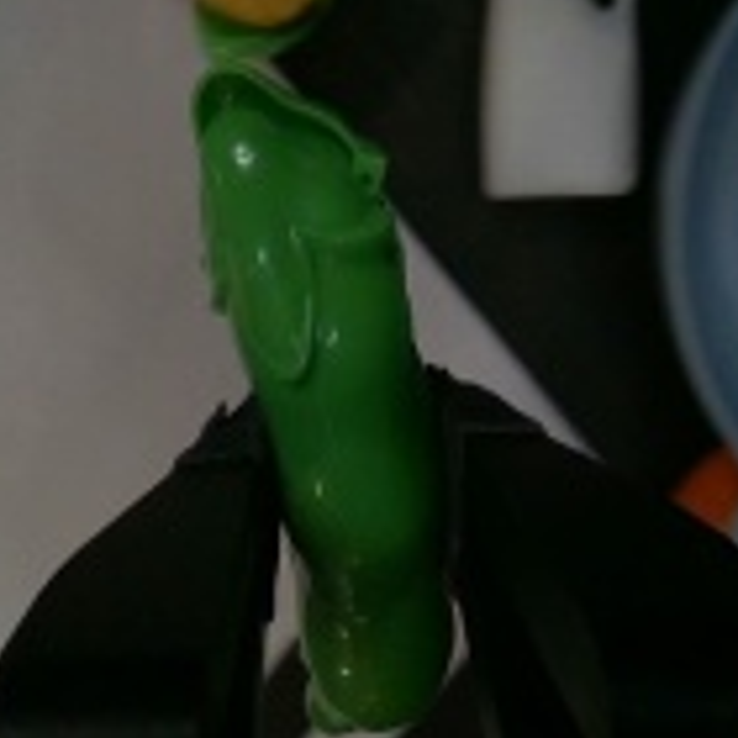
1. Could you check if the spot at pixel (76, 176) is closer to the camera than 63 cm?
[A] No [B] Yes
B
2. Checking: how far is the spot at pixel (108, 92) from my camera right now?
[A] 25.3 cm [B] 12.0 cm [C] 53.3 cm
A
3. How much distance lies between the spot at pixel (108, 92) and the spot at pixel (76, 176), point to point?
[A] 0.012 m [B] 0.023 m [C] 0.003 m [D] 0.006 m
B
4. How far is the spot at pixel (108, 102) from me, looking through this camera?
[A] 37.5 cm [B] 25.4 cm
B
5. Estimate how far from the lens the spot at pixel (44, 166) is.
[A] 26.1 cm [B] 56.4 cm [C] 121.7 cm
A
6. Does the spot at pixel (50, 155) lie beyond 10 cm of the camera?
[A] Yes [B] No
A
